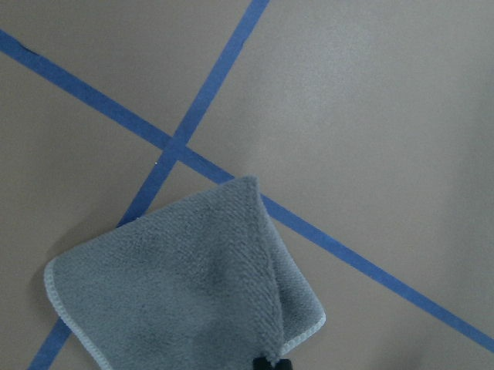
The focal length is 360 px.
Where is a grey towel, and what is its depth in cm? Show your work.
Position in the image: (186, 293)
Opposite edges: (84, 346), (290, 255)
Apparent size = sqrt((290 - 84)**2 + (346 - 255)**2) = 225 px
Actual size ~ 13.2 cm
Depth = focal length * actual size / apparent size = 360 * 13.2 / 225 = 21.1 cm
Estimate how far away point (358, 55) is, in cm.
26.4
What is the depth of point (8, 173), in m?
0.195
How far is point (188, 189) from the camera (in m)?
0.227
